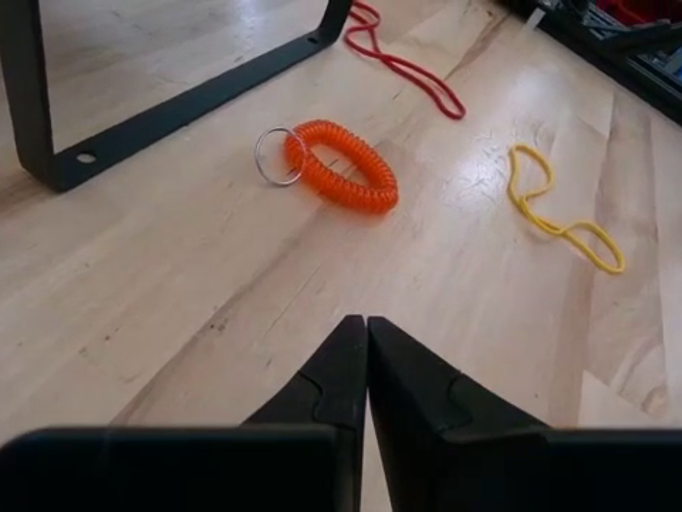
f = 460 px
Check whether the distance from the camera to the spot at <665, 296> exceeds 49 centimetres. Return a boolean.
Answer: false
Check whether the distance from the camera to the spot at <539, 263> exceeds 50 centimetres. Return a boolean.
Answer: false
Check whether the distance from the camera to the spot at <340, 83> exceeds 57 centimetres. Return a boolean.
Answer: false
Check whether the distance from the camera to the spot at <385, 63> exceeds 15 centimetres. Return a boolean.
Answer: true
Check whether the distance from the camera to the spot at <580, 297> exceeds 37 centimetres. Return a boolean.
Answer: false
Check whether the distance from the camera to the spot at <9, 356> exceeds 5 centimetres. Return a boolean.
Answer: true
